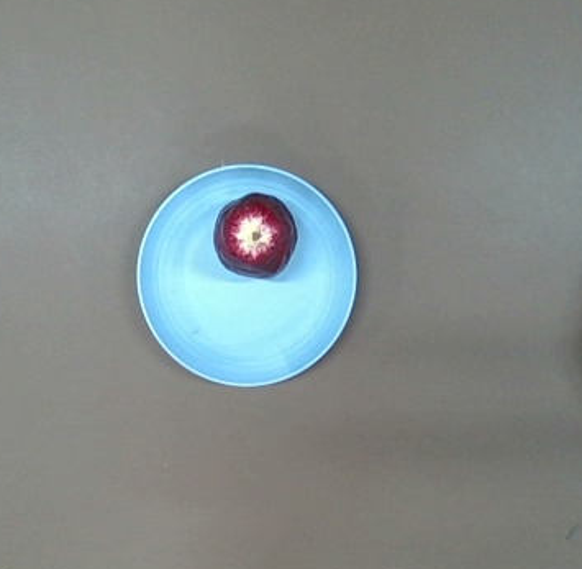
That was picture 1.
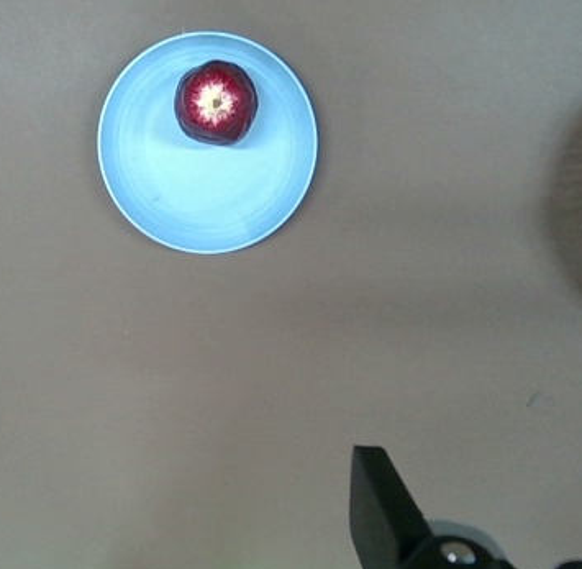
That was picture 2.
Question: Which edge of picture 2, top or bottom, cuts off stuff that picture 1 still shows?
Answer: Top

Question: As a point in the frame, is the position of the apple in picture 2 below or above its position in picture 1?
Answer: Above

